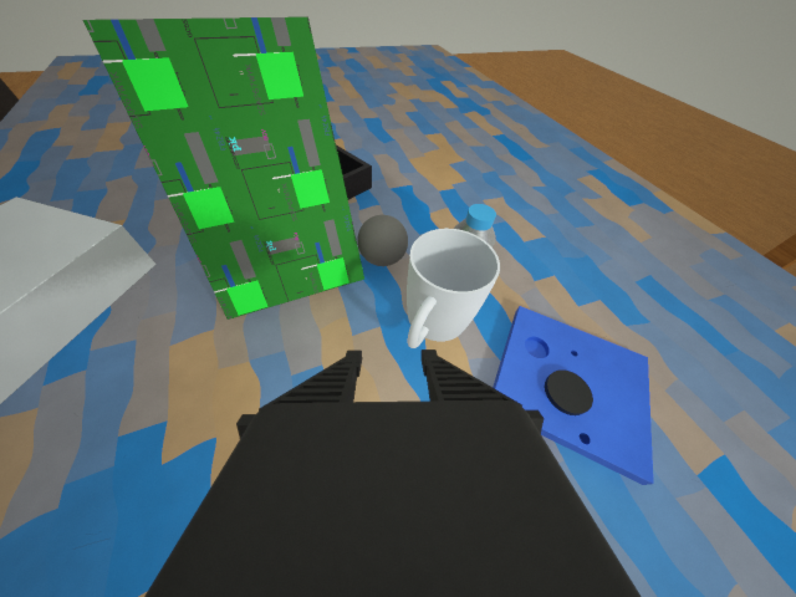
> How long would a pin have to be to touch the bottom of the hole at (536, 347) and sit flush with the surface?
8 mm
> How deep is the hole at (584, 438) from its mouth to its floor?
12 mm
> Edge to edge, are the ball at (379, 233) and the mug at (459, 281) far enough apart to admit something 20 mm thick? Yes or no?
Yes
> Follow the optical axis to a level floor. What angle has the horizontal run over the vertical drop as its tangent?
37 degrees
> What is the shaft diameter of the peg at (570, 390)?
44 mm
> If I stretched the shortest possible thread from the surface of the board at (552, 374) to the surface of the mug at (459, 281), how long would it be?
47 mm
